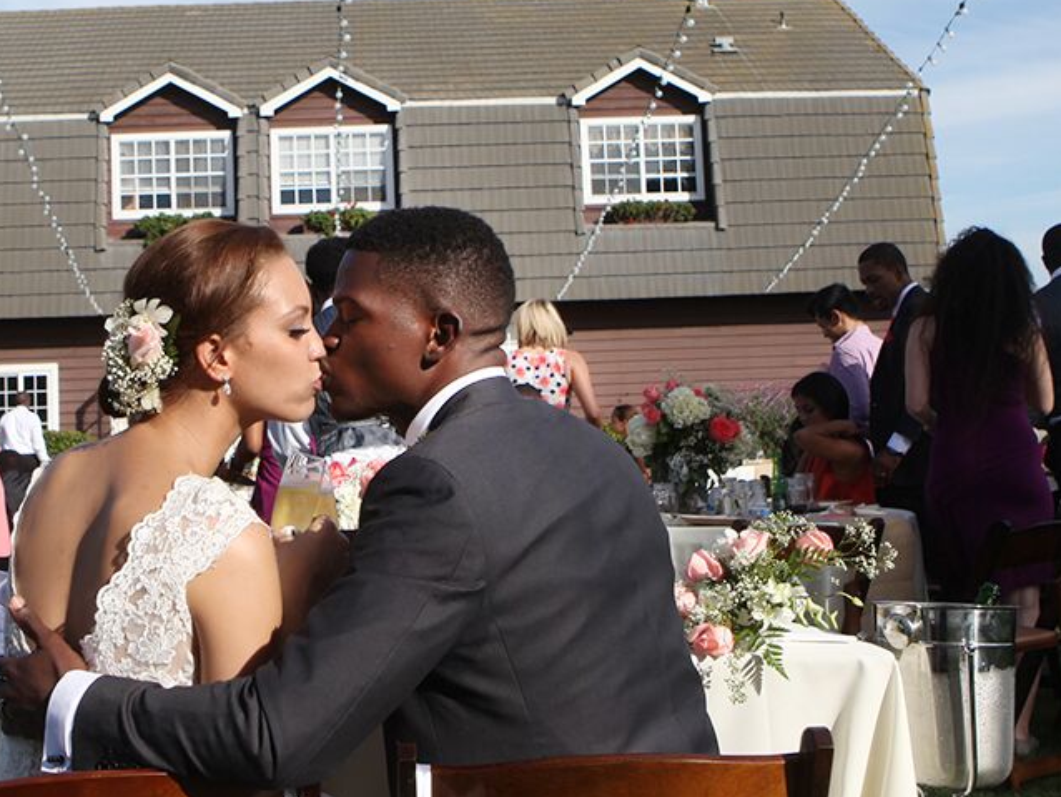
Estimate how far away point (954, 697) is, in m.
3.379
